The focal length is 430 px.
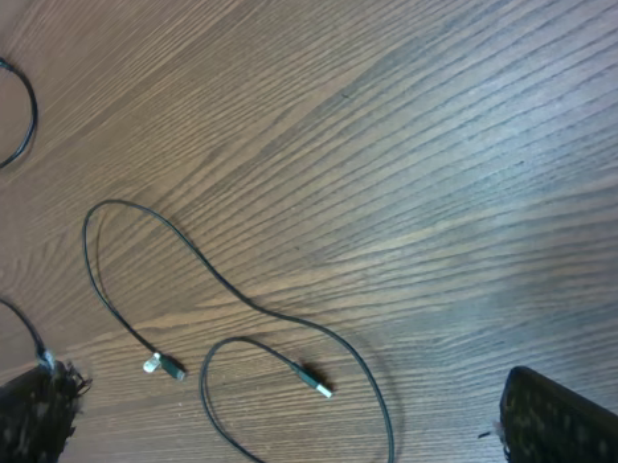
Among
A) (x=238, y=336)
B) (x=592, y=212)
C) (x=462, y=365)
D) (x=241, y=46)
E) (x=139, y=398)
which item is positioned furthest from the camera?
(x=139, y=398)

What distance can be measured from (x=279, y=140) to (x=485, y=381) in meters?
0.223

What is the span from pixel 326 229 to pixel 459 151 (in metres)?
0.107

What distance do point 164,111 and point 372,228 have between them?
22.0 cm

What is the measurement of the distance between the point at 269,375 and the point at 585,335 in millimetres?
227

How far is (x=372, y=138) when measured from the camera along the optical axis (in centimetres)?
30.1

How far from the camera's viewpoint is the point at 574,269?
25.4 centimetres

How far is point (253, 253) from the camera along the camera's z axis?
1.159 feet

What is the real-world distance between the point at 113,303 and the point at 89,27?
0.281m

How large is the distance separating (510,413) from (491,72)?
229 mm

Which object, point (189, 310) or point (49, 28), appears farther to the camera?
point (49, 28)

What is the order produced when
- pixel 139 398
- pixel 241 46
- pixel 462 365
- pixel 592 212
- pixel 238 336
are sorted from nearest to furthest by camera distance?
pixel 592 212
pixel 462 365
pixel 241 46
pixel 238 336
pixel 139 398

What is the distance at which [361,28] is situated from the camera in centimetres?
29.9

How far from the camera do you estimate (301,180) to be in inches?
12.94

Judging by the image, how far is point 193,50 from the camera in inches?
14.37

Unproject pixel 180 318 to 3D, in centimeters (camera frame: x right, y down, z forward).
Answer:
(-11.9, 8.0, 39.5)

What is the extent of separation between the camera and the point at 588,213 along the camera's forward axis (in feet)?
0.816

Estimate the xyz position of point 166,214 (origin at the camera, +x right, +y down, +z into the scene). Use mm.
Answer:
(-133, -15, 393)

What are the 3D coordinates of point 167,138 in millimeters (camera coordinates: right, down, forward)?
(-129, -85, 386)

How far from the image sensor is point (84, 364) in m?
0.465

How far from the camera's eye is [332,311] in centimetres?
32.5

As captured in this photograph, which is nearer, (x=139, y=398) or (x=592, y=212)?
(x=592, y=212)
